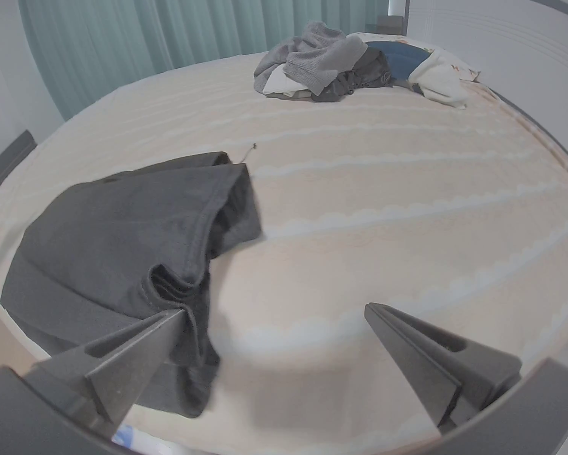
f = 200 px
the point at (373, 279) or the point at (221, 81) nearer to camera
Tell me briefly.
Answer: Pretty sure it's the point at (373, 279).
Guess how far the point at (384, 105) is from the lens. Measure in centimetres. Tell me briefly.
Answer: Close to 30.4 centimetres.
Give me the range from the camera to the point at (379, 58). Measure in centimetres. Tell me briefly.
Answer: Estimated at 32.8 centimetres.
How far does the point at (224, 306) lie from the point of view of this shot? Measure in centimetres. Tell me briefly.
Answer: 12.1 centimetres, roughly.
